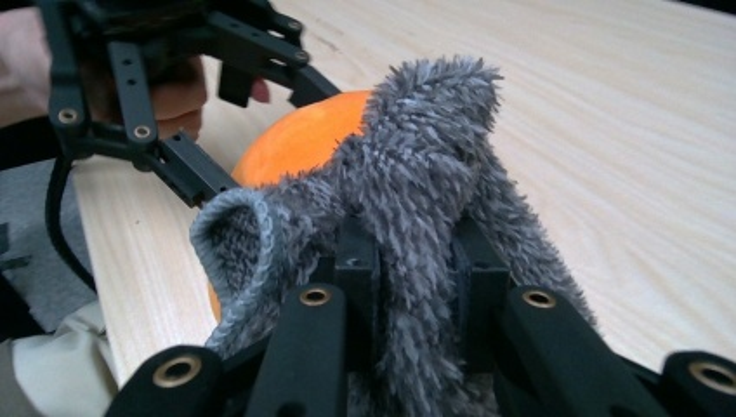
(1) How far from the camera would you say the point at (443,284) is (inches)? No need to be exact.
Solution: around 3 in
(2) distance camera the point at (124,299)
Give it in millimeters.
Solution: around 214 mm
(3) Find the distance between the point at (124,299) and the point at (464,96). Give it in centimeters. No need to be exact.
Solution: around 22 cm
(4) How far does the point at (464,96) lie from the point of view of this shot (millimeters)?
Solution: around 86 mm
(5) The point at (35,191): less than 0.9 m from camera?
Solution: no
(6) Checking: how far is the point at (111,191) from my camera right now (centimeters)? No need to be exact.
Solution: around 28 cm
